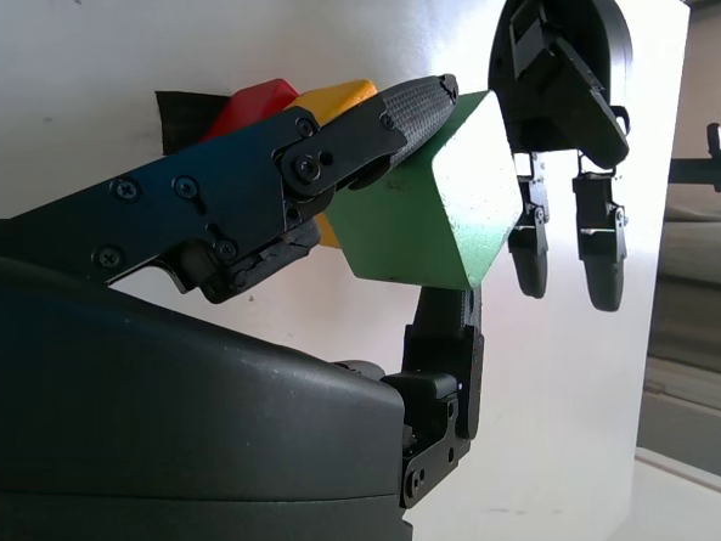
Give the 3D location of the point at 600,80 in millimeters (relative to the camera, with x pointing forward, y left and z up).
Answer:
(236, -120, 95)

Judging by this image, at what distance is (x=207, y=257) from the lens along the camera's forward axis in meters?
0.08

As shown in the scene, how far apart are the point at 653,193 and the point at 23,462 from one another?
29.25 inches

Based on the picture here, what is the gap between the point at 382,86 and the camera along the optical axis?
1.024ft

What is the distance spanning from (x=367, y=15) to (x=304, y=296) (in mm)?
179

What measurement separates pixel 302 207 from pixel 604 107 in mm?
189

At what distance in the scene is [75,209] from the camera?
0.07 meters

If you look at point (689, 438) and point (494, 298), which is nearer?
point (494, 298)

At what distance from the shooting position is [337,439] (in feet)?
0.26

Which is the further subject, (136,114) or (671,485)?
(671,485)

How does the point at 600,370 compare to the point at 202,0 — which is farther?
the point at 600,370

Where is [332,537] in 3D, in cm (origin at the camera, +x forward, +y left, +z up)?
(7.7, 0.5, -4.4)

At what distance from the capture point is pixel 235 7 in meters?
0.24

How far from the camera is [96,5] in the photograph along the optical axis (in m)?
0.20

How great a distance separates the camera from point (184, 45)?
0.23m

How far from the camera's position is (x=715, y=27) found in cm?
182.8

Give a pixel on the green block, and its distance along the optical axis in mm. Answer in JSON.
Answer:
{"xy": [433, 199], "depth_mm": 124}

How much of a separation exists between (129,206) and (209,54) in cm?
19.6
